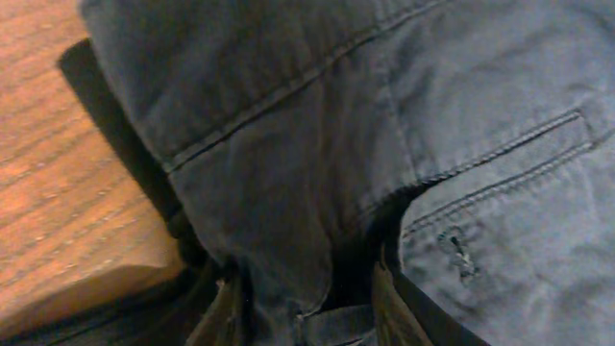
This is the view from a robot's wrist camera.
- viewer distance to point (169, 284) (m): 0.109
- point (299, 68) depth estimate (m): 0.106
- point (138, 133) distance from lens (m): 0.102
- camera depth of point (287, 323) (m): 0.100
